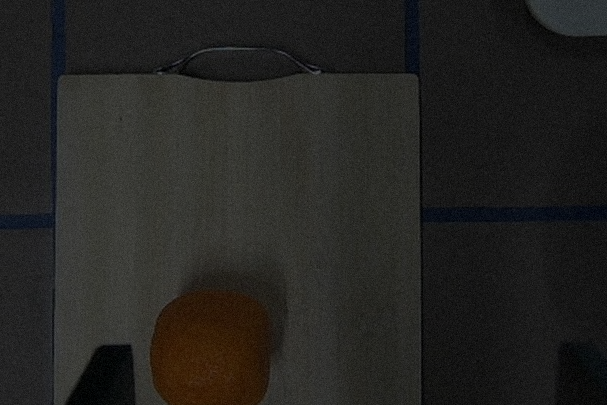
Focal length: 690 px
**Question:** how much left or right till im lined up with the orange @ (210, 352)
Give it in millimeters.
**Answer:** Left by 55 mm

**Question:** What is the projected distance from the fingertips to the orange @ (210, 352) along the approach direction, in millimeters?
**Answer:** About 221 mm

